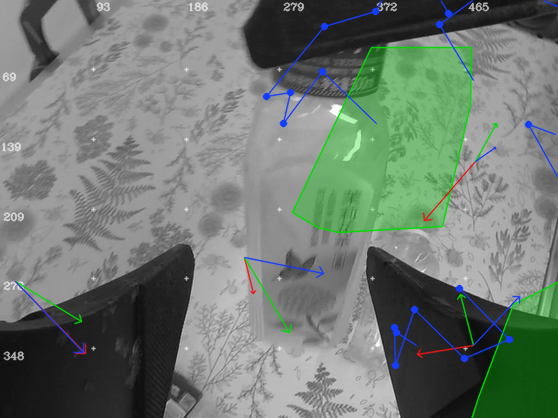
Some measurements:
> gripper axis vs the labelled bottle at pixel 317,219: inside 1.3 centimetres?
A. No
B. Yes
A. No
